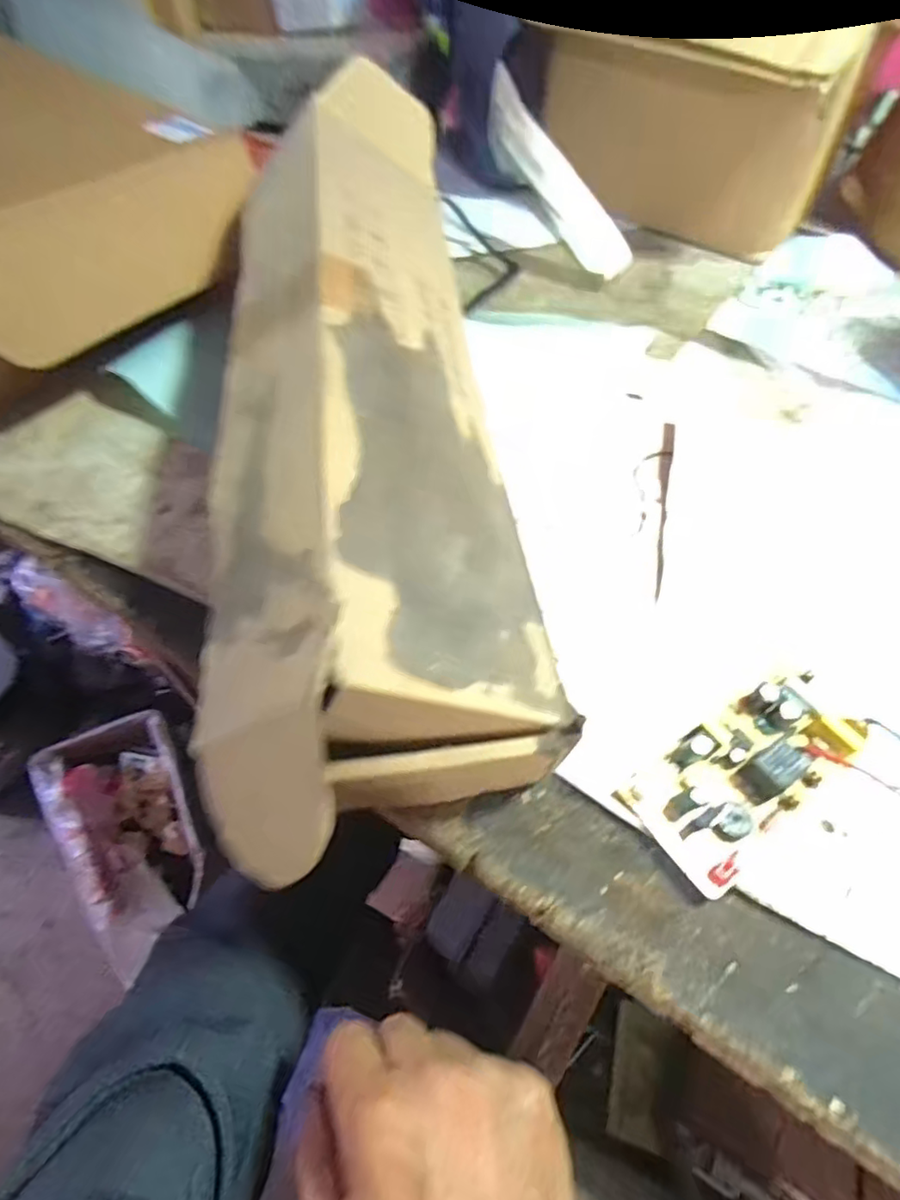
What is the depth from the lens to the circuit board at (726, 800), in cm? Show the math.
Edges: (813, 677), (652, 839)
Actual size across the view ≈ 9.2 cm
Apparent size = sqrt((813 - 652)^2 + (839 - 677)^2) = 228 px
Focal length ≈ 590 px
Depth = focal length * actual size / apparent size = 590 * 9.2 / 228 = 23.8 cm
